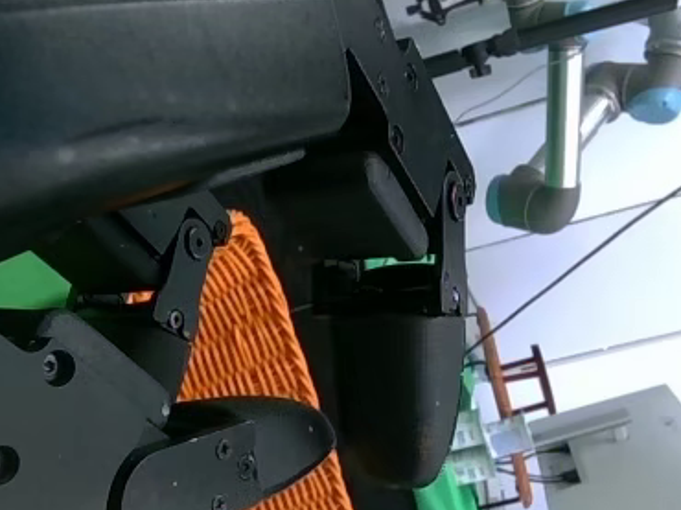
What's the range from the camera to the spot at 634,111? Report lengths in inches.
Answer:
64.3in
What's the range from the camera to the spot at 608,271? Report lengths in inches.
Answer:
78.2in
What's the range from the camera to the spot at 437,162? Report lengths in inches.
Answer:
5.2in
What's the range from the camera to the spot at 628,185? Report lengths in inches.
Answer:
74.6in
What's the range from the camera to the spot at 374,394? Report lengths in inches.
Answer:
4.9in
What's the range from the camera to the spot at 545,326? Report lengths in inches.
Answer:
81.5in
